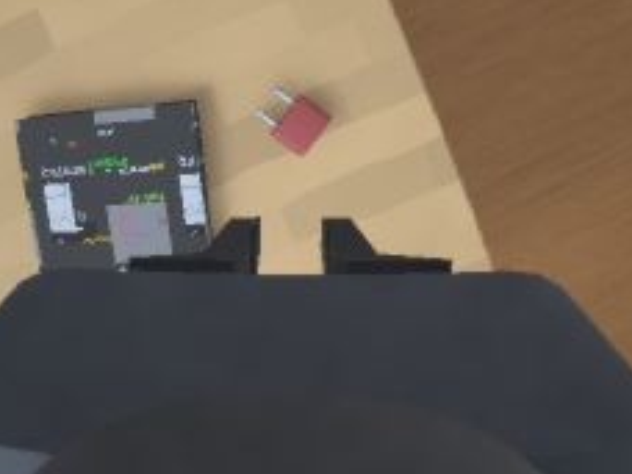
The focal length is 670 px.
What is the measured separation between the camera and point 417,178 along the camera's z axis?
464mm

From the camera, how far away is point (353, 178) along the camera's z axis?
463 millimetres

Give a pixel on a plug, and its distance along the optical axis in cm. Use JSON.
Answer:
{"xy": [297, 123], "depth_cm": 43.7}

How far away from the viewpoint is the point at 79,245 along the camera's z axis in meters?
0.45

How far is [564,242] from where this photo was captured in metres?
1.27

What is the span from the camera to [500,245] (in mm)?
1271

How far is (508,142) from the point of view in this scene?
47.56 inches

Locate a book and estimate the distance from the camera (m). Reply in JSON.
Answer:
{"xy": [115, 184], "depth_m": 0.441}
